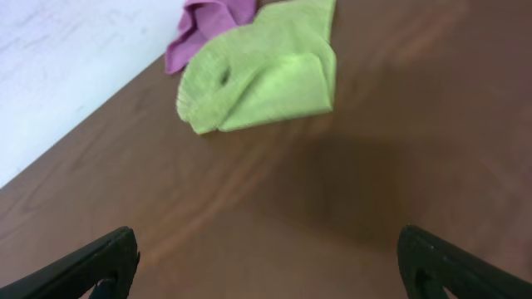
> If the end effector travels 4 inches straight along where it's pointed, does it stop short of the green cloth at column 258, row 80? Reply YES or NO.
YES.
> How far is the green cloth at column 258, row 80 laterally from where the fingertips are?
0.3 inches left.
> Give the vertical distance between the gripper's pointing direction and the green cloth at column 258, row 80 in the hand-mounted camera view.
0.6 inches up.
